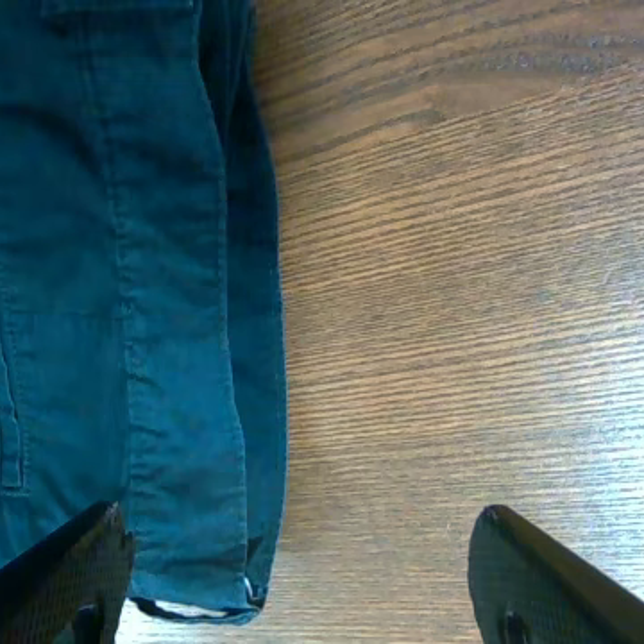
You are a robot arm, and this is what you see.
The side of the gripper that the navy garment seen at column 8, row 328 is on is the left.
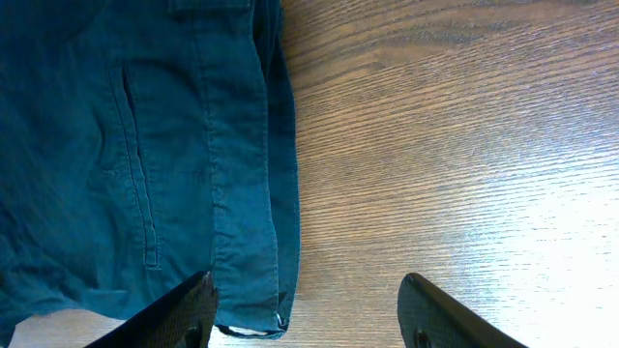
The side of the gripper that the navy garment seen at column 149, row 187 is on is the left.
